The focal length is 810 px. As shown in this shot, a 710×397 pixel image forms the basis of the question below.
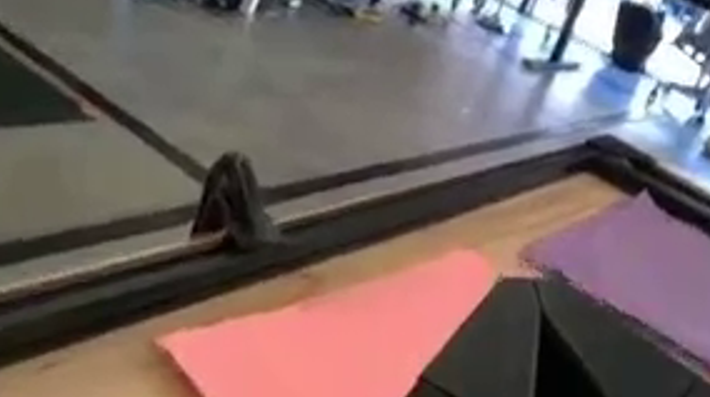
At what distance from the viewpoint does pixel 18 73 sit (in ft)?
8.066

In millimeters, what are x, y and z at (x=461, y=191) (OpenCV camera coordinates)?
(78, -5, 577)

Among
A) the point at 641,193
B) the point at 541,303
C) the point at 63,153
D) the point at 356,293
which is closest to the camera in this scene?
the point at 541,303

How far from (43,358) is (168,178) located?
189.7 cm

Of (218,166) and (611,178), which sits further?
(611,178)

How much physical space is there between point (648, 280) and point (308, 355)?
0.302 metres

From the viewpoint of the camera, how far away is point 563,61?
14.924 ft

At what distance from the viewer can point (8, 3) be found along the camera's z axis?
2.898 meters

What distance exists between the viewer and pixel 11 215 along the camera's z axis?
6.008 feet

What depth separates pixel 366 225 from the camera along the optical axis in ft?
1.574

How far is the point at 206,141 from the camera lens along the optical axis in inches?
96.73

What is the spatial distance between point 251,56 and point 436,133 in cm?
79.1

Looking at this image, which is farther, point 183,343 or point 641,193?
point 641,193

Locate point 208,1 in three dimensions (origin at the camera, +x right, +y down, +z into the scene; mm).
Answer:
(-637, -883, 3722)

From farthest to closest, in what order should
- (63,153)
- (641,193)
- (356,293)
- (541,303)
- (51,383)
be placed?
(63,153), (641,193), (356,293), (51,383), (541,303)

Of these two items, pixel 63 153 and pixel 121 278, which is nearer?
pixel 121 278

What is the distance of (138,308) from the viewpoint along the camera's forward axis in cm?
35.6

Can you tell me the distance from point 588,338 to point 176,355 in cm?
28.1

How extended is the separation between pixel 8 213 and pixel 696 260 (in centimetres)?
157.7

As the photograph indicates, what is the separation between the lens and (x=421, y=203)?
0.533 meters

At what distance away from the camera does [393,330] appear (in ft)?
1.341

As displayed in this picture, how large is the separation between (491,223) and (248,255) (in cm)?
21.8

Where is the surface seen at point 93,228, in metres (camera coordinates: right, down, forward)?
(-0.567, 0.066, 1.888)
